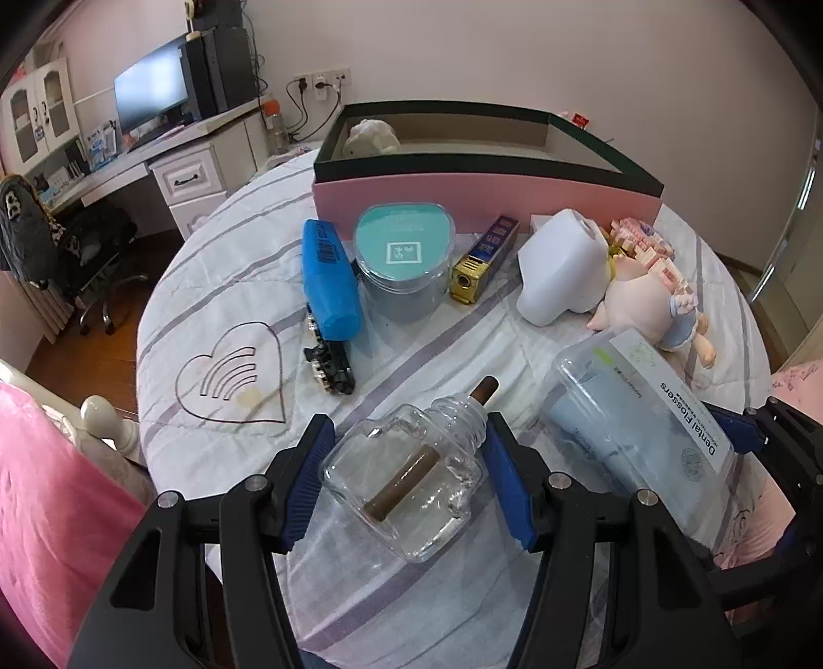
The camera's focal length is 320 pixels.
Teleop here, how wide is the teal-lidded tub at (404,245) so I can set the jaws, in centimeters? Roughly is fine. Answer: Probably around 4 cm.
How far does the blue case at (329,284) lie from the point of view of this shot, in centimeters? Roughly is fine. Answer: I'd estimate 14 cm.
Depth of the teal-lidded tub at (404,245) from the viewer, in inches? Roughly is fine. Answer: Looks like 6 in.
